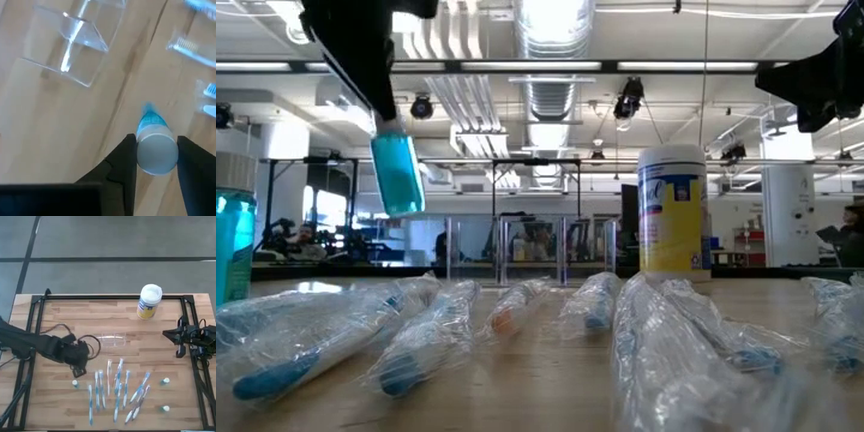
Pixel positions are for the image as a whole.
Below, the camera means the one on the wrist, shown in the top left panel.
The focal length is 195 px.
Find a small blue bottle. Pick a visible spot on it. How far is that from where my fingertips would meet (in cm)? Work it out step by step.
Where the fingertips would meet: pixel (156, 143), depth: about 11.0 cm
Small blue bottle: pixel (157, 153), depth: about 9.8 cm
Ahead = object depth - fingertip depth = 9.8 - 11.0 = -1.2 cm
Right of the fingertips: about 0.0 cm
Down from the fingertips: about 0.3 cm
Distance = sqrt(ahead^2 + right^2 + down^2) = sqrt((-1.2)^2 + 0.0^2 + 0.3^2) = 1.2 cm
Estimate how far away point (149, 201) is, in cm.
25.1
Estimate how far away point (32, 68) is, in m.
0.277
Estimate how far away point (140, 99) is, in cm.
26.3
